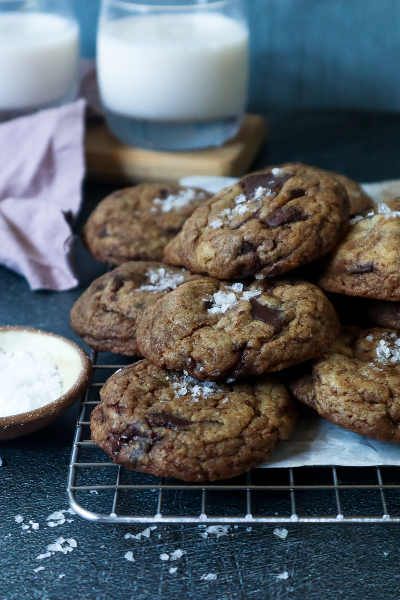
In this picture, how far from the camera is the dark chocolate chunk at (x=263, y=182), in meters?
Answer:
0.424
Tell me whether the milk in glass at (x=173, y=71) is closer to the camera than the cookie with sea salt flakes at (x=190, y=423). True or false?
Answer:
False
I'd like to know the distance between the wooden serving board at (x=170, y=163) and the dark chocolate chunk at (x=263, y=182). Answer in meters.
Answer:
0.165
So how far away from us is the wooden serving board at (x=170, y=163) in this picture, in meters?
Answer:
0.579
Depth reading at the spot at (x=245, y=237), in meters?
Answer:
0.400
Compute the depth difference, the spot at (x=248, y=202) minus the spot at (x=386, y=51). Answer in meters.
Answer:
-0.277
